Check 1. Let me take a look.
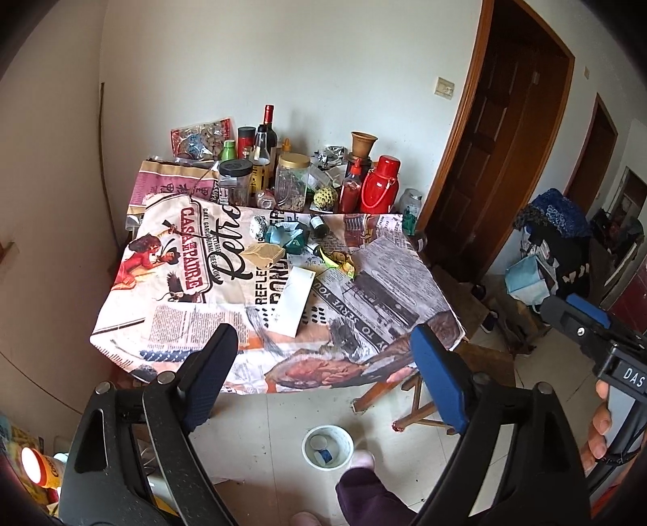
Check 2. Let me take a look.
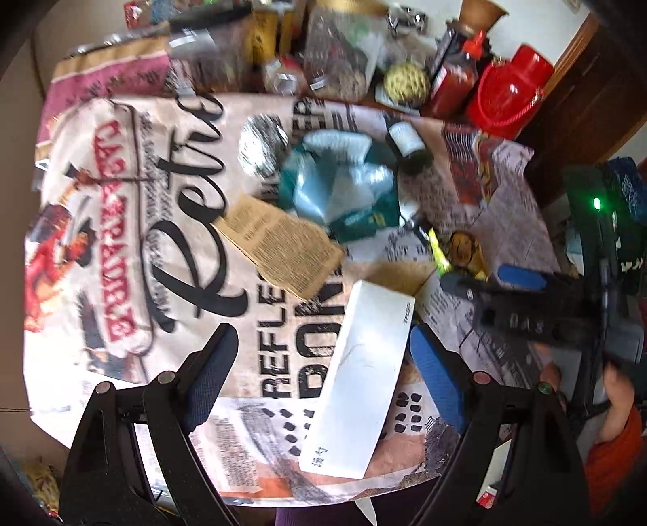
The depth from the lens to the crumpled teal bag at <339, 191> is 18 cm.
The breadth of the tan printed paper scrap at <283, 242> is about 4 cm.
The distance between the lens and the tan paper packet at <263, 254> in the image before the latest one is 50 cm.
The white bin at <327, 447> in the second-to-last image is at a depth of 82 cm.
